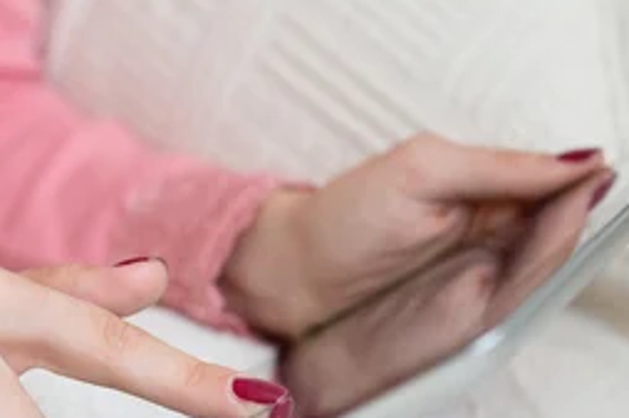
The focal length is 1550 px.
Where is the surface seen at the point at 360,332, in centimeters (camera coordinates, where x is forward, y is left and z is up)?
(58, -2, -5)

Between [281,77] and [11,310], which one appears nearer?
[11,310]

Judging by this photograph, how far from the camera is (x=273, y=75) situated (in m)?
0.74

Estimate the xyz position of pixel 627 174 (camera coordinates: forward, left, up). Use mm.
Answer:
(586, -114, 12)

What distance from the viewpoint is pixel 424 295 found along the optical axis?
1.90 feet

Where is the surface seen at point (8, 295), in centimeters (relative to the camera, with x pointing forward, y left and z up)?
(48, 10, -3)

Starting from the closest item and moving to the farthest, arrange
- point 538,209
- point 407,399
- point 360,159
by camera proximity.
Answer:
point 407,399 < point 538,209 < point 360,159

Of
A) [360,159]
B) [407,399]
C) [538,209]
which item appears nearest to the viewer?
[407,399]

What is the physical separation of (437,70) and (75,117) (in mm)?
183

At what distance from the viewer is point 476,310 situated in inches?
20.1

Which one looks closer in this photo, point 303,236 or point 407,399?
point 407,399

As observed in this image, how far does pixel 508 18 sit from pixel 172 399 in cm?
32

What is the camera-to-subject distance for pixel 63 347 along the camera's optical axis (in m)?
0.48

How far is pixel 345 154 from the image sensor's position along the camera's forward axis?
741mm

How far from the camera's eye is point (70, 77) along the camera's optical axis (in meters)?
0.79

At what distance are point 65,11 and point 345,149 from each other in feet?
0.54

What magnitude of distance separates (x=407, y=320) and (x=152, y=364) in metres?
0.12

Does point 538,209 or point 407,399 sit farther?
point 538,209

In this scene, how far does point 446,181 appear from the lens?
2.07 feet

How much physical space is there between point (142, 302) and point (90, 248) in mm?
215

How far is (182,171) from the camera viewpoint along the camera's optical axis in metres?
0.73

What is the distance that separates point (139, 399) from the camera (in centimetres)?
52
